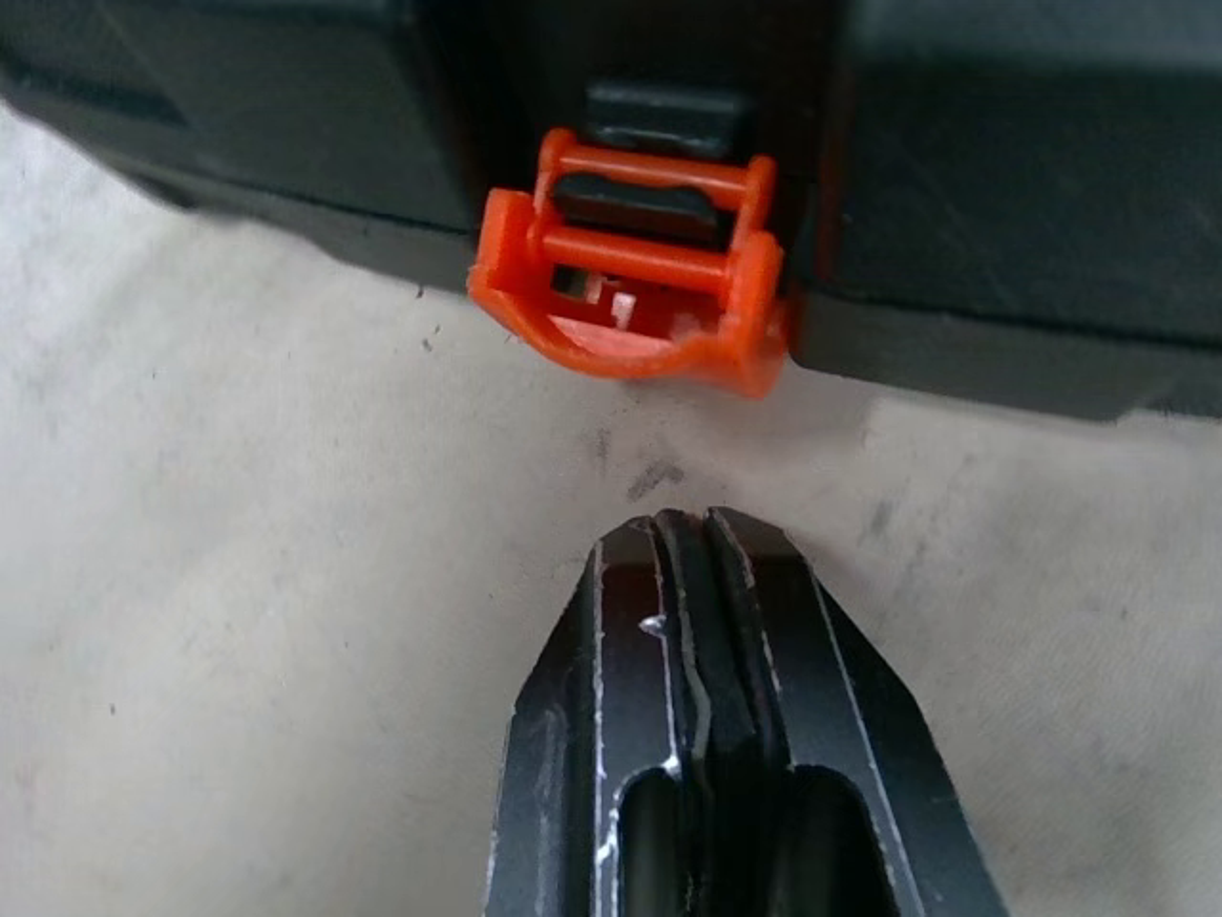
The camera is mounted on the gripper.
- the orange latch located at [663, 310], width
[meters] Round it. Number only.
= 0.03
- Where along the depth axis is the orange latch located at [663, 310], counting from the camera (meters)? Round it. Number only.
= 0.08
